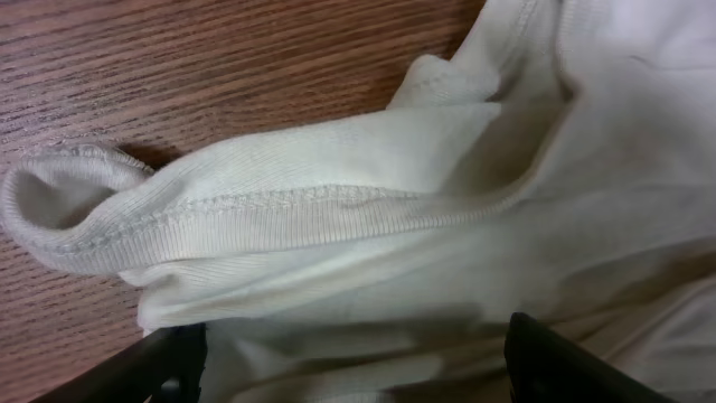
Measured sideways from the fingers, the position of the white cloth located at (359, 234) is 0.1 cm right.
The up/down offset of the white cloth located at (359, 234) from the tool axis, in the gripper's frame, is 2.3 cm up.
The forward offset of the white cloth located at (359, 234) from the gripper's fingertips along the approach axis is 1.1 cm.
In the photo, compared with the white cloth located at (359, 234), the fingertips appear lower.
